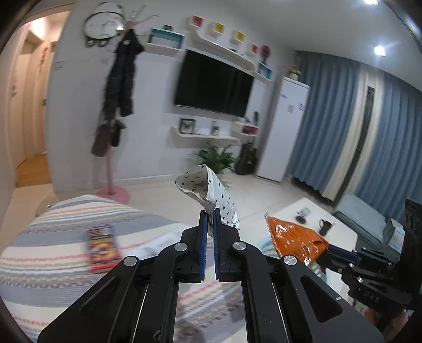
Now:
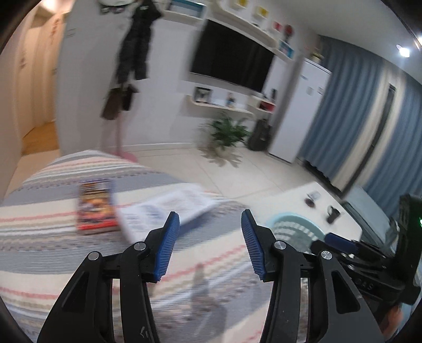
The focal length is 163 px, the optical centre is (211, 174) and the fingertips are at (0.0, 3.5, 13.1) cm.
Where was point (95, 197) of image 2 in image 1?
[102, 242]
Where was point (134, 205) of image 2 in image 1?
[135, 247]
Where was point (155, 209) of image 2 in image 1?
[152, 250]
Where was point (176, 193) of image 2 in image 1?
[168, 234]
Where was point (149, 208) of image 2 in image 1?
[148, 249]
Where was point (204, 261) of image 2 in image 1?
[185, 295]
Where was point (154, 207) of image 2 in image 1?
[152, 248]
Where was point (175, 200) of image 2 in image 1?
[167, 240]
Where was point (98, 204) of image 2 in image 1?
[105, 247]
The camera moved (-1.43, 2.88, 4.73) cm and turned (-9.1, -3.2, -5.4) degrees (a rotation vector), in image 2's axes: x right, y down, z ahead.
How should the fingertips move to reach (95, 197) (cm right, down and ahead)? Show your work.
In image 1: (102, 242)
Lens distortion: too large to triangulate
Depth ≈ 19.2 cm
Right of the camera ≈ -16.9 cm
Down from the camera ≈ 3.4 cm
From the fingertips = (right, down, depth) - fingertips = (-16.9, 3.4, 19.2) - (0.0, 3.5, 13.1) = (-16.9, -0.1, 6.1) cm
Between the fingers? no
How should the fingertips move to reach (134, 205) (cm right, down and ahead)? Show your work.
In image 1: (135, 247)
Lens distortion: too large to triangulate
Depth ≈ 19.0 cm
Right of the camera ≈ -9.9 cm
Down from the camera ≈ 3.9 cm
From the fingertips = (right, down, depth) - fingertips = (-9.9, 3.9, 19.0) - (0.0, 3.5, 13.1) = (-9.9, 0.4, 5.9) cm
Between the fingers? no
